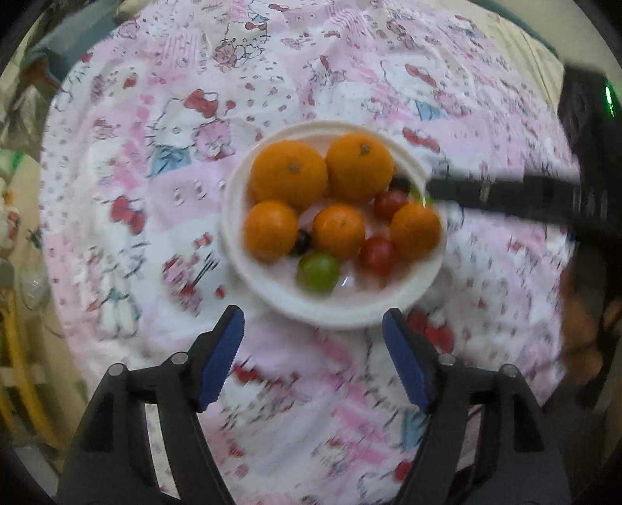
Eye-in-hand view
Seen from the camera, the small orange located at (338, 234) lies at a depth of 17.8 cm.
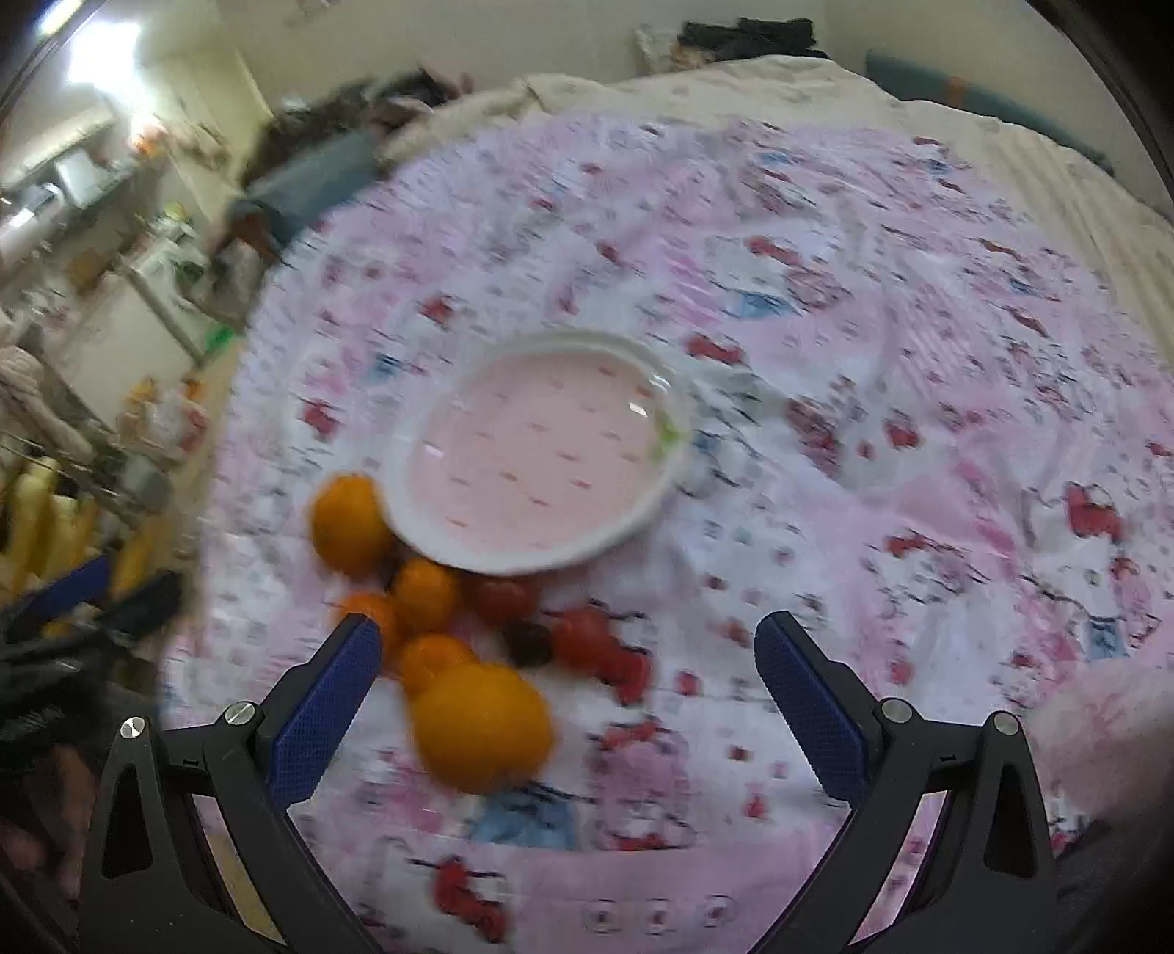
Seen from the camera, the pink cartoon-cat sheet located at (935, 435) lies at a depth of 21.6 cm.
